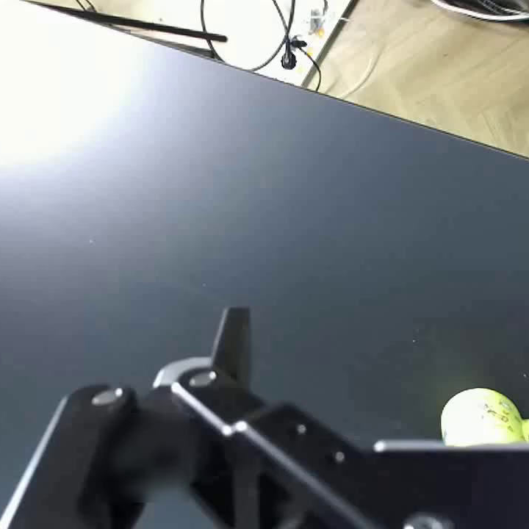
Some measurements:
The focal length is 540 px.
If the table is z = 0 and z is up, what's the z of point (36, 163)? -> It's 0.0 centimeters up.
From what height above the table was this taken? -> It's 54.1 centimeters up.
